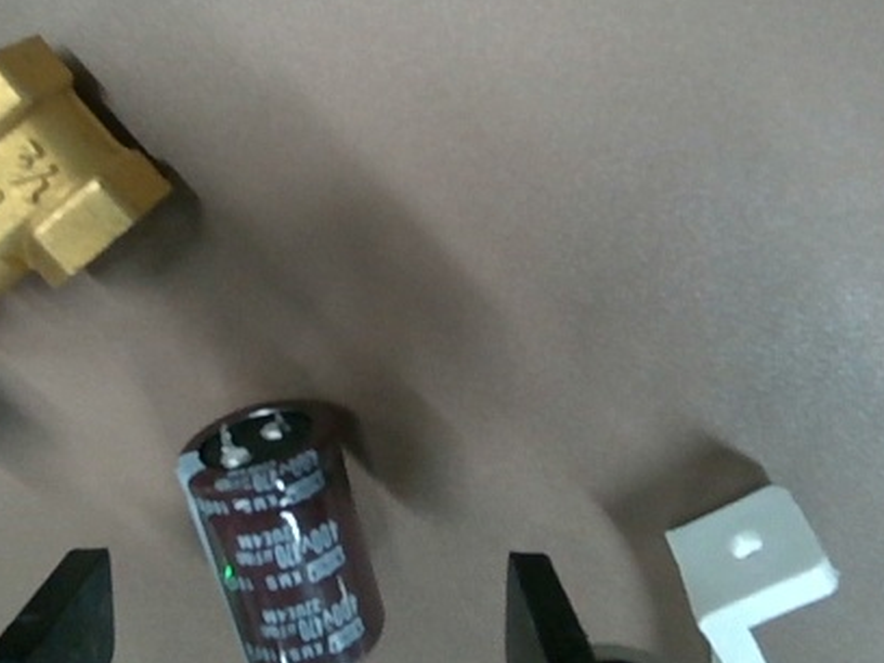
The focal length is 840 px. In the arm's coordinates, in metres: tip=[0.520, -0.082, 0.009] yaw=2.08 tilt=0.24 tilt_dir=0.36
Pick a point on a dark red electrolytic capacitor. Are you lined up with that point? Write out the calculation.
Dark red electrolytic capacitor: at (284, 549)
Where the gripper would land: (307, 612)
Gap right in the image ≈ -0.003 m
Gap up in the image ≈ 0.022 m
Image right, in the arm's axes = (cos(yaw), sin(yaw)) = (cos(2.08), sin(2.08)) = (-0.487, 0.873)
Image up, in the arm's axes = (-sin(yaw), cos(yaw)) = (-0.873, -0.487)
Move = gap right × image right + gap up × image up = -0.003 × (-0.487, 0.873) + 0.022 × (-0.873, -0.487) = (-0.018, -0.013) m
Target = tip + move = (0.520, -0.082) + (-0.018, -0.013) = (0.502, -0.095) m
Length of the move = √((-0.018)² + (-0.013)²) = 0.022 m
Lined up (within 0.02 m)? 0.022 ≥ 0.02, so no
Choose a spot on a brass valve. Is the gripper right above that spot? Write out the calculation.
Brass valve: at (31, 189)
Where the gripper would land: (307, 612)
Gap right in the image ≈ -0.039 m
Gap up in the image ≈ 0.086 m
Image right, in the arm's axes = (cos(yaw), sin(yaw)) = (cos(2.08), sin(2.08)) = (-0.487, 0.873)
Image up, in the arm's axes = (-sin(yaw), cos(yaw)) = (-0.873, -0.487)
Move = gap right × image right + gap up × image up = -0.039 × (-0.487, 0.873) + 0.086 × (-0.873, -0.487) = (-0.056, -0.076) m
Target = tip + move = (0.520, -0.082) + (-0.056, -0.076) = (0.464, -0.158) m
Length of the move = √((-0.056)² + (-0.076)²) = 0.094 m
Lined up (within 0.02 m)? 0.094 ≥ 0.02, so no
